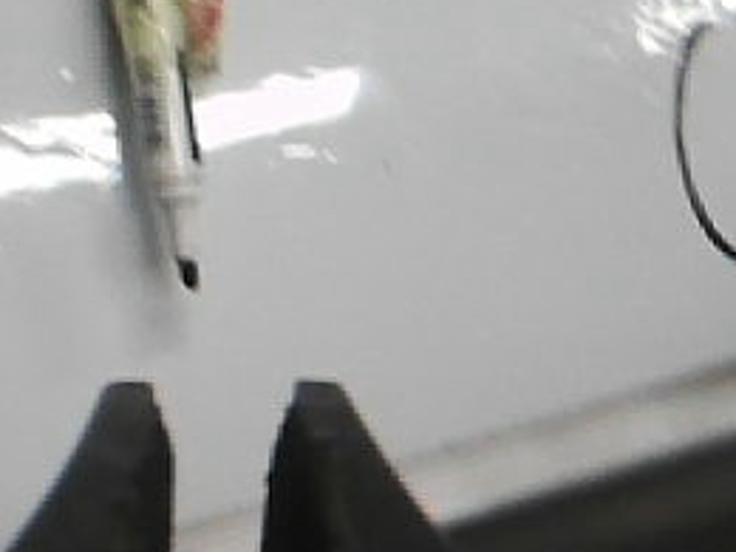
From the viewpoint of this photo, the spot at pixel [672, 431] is 41 centimeters away.
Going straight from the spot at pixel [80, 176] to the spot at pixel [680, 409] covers 18 centimeters.
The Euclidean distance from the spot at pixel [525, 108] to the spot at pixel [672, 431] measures 10 centimeters.
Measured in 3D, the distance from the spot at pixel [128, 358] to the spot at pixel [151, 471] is 26 centimeters.
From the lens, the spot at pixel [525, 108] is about 39 centimeters away.
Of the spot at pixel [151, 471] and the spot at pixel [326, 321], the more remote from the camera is the spot at pixel [326, 321].
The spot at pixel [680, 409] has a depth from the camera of 41 centimeters.
